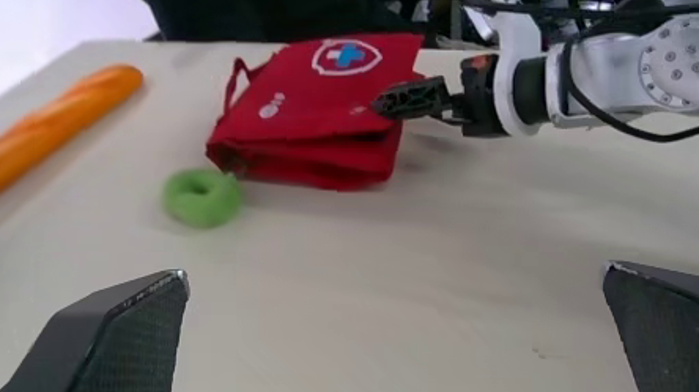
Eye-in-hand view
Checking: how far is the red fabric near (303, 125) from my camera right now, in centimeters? roughly 49.1 centimeters
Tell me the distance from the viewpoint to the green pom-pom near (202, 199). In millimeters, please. roughly 476 millimeters
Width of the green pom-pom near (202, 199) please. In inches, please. roughly 2.5 inches
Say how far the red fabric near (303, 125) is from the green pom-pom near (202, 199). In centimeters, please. roughly 9.8 centimeters
